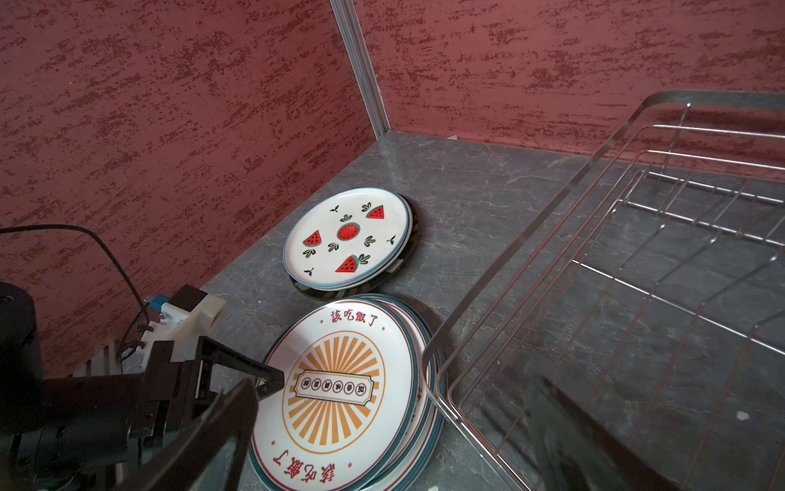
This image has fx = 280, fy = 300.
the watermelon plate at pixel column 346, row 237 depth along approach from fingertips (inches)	13.3
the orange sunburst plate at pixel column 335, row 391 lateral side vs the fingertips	left
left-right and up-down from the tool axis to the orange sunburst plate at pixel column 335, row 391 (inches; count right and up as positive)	(-2.1, -7.0)
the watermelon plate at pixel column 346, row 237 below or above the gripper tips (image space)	above
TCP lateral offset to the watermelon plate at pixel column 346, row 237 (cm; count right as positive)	-6.3
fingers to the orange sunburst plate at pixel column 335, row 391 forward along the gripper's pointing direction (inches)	5.1
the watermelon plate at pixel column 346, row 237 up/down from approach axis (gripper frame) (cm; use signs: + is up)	-11.2
